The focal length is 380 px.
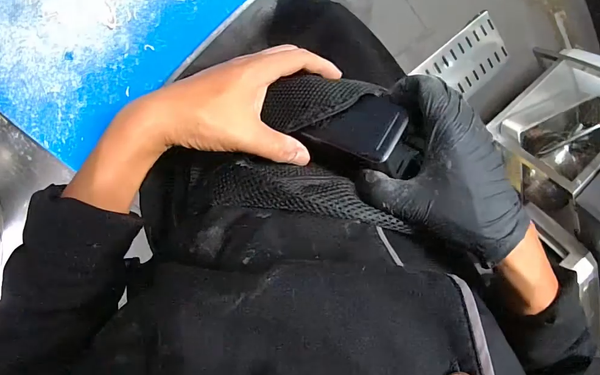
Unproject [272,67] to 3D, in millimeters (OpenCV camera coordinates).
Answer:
(-19, -91, 274)

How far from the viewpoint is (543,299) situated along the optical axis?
0.236m

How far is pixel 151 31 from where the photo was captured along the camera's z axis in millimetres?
301

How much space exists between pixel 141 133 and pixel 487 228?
241 mm

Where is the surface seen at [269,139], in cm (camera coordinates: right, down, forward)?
(-2.2, -3.5, 27.3)

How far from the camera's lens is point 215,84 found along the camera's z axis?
9.99 inches

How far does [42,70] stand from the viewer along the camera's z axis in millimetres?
286

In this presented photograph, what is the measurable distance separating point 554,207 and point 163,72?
1.268 m

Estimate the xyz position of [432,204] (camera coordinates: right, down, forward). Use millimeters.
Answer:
(89, 10, 240)

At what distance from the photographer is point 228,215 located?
0.888 ft

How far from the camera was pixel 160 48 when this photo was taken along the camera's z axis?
1.023 feet

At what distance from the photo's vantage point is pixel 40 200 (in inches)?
9.45

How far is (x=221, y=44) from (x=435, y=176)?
100.4cm

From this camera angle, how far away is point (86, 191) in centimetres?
23.7

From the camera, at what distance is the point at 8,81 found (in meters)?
0.278
